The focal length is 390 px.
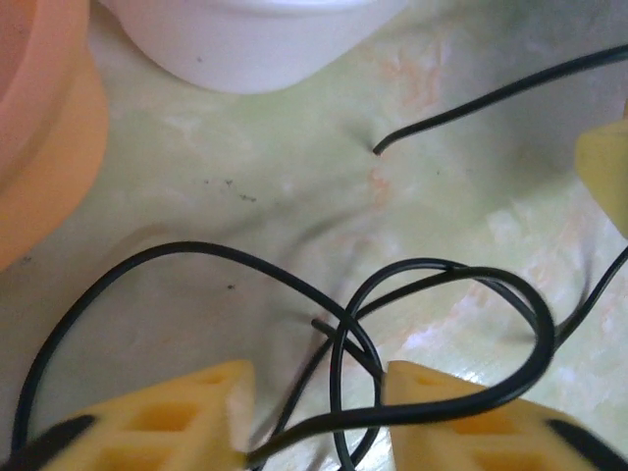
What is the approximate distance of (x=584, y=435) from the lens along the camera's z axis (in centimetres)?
6.0

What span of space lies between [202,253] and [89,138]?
0.162 feet

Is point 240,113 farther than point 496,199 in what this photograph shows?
No

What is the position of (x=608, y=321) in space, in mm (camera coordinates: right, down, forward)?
(129, 38, 166)

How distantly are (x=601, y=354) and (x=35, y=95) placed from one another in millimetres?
207

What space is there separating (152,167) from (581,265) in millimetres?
177

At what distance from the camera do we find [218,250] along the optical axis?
0.122 m

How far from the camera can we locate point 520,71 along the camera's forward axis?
0.172 m

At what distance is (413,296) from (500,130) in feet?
0.272

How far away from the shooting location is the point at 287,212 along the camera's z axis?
0.134 metres

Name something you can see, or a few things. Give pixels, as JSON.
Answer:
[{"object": "black cable", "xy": [196, 247]}]

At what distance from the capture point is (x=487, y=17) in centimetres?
17.1

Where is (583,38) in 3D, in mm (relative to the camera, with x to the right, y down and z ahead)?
(131, -95, 185)

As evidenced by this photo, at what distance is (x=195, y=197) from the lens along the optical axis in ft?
0.414

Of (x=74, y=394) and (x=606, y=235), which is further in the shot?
(x=606, y=235)

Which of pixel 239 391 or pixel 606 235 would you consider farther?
pixel 606 235

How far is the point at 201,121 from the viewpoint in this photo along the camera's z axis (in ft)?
0.427

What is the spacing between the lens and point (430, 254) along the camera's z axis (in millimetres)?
147
